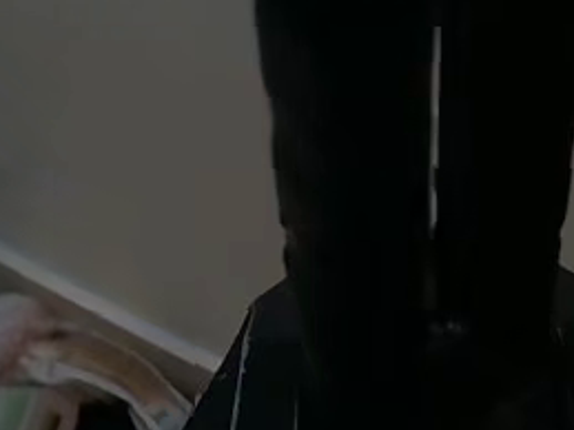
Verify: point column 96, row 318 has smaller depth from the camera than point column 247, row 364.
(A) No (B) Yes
(A) No
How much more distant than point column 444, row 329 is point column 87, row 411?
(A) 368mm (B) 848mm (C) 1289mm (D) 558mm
(D) 558mm
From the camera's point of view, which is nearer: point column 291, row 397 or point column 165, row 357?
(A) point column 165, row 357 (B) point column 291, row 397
(B) point column 291, row 397
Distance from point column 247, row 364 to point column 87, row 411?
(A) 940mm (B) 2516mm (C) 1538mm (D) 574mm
(D) 574mm
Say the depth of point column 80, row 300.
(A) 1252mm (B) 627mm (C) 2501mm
(B) 627mm
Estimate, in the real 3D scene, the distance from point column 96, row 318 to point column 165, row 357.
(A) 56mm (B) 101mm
(A) 56mm
